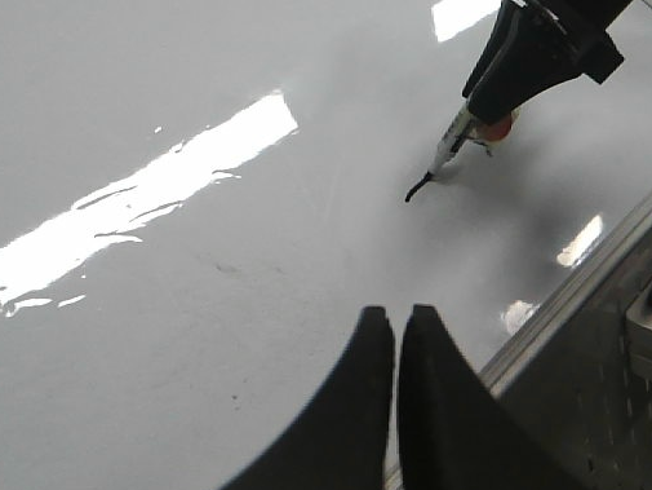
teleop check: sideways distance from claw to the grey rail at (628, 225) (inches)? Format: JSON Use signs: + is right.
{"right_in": 7.1}
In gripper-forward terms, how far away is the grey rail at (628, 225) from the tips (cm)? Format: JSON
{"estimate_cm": 33.8}
